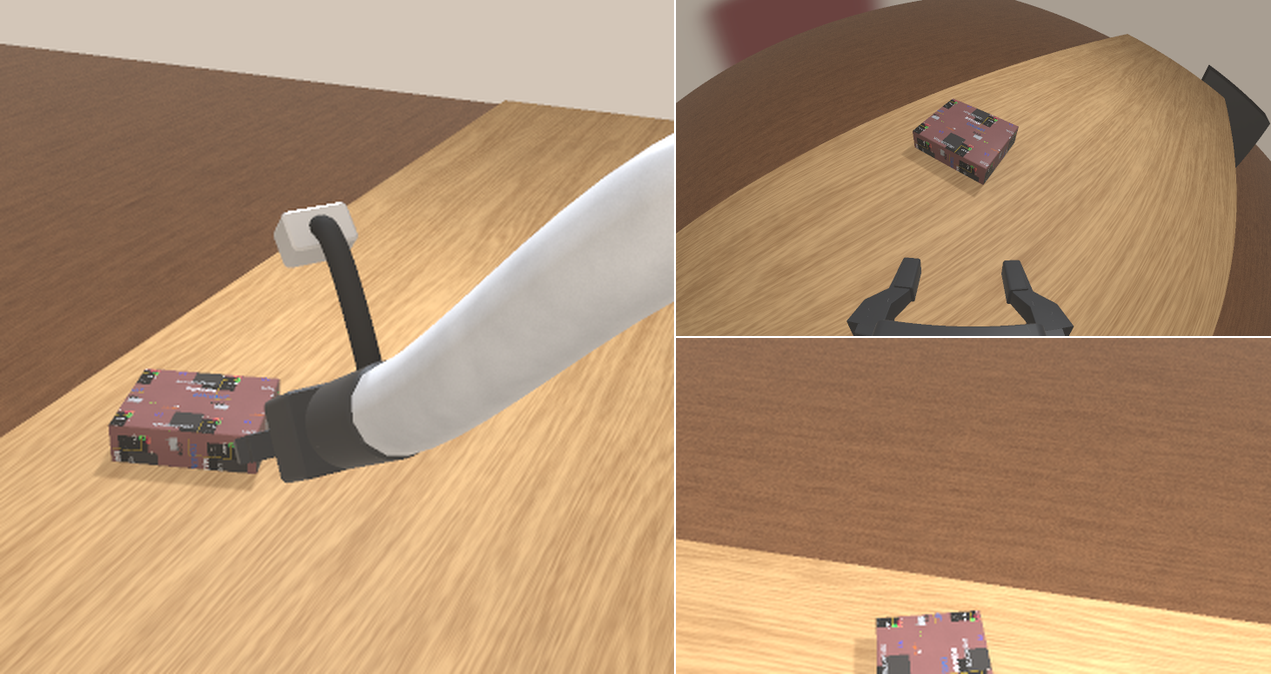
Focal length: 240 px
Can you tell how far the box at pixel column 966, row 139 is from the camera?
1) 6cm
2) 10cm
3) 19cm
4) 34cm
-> 4)
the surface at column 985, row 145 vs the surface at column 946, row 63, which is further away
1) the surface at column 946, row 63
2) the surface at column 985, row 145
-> 1)
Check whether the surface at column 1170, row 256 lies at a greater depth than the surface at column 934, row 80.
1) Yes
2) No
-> 2)
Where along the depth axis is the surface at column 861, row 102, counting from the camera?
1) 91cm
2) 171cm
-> 2)
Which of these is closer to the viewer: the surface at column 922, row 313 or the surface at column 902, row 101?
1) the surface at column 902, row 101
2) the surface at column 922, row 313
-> 2)
